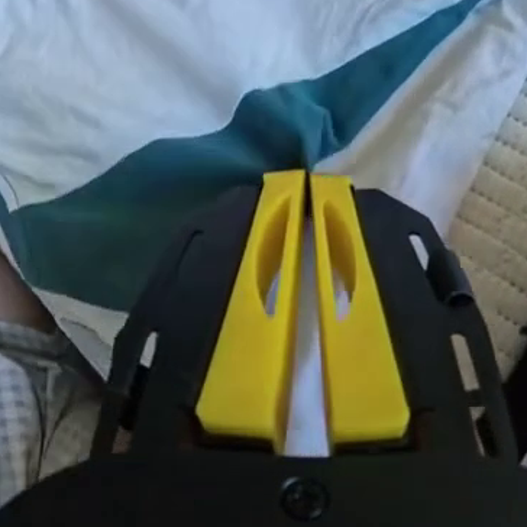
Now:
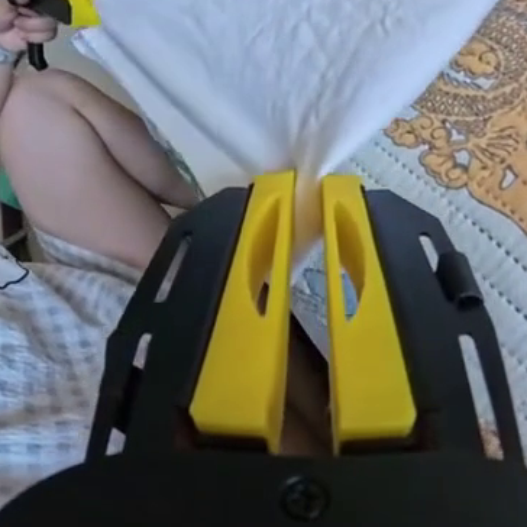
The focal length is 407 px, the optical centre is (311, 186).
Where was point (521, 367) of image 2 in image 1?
hidden
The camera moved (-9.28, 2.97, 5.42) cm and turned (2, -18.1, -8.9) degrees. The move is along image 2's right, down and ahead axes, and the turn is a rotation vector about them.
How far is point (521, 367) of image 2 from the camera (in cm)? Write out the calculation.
Match in image 1: hidden, so can't triangulate
Depth by eye ≈ 13.7 cm
